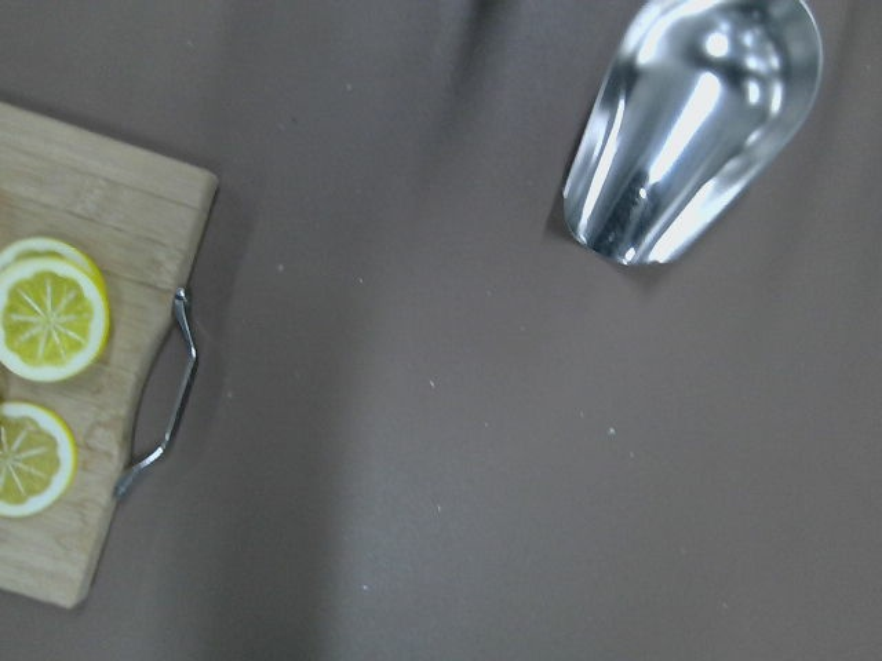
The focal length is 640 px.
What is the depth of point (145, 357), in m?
0.326
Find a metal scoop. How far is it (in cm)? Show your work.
Pixel: (711, 83)
Opposite edges: (604, 81), (771, 161)
Span in pixels = sqrt((771 - 604)^2 + (161 - 81)^2) = 185 px
True span ≈ 9.4 cm
Depth = focal length * true span / span in pixels = 640 * 9.4 / 185 = 32.5 cm
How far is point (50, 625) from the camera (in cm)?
34.5
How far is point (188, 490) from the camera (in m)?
0.345
